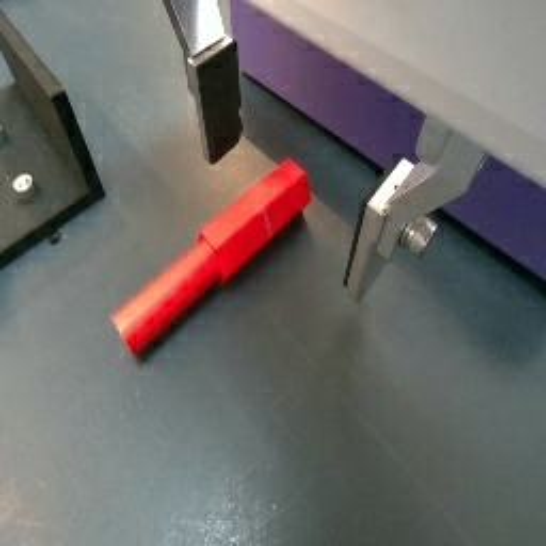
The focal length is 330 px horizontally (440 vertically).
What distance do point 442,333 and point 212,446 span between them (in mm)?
103

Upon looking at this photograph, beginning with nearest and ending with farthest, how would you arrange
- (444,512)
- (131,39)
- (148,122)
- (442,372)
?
1. (444,512)
2. (442,372)
3. (148,122)
4. (131,39)

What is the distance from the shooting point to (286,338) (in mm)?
144

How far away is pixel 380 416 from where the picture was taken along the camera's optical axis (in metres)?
0.127

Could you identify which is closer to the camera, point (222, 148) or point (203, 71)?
point (203, 71)

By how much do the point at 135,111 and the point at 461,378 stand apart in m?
0.223

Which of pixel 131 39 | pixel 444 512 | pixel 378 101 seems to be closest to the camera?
pixel 444 512

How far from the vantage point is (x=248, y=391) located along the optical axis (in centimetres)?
13.3

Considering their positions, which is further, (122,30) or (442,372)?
(122,30)

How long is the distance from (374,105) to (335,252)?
0.063 m

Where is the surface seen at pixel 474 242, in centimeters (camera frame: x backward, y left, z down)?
(-16.7, -10.5, -1.2)

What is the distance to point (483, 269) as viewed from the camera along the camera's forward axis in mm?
159

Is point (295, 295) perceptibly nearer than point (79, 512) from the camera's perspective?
No

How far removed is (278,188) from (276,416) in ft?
0.253

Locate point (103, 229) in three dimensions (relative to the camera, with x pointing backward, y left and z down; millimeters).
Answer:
(-175, 86, -17)

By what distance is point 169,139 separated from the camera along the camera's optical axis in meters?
0.209

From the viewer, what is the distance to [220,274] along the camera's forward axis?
14.7 cm

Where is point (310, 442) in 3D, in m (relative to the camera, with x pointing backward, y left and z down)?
(-0.123, -0.016, 0.047)

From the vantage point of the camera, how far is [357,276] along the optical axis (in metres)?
0.129

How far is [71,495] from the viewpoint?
0.380ft

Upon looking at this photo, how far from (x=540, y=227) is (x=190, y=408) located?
157 millimetres

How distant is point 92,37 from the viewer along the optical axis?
0.277 metres

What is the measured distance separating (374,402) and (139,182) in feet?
0.498
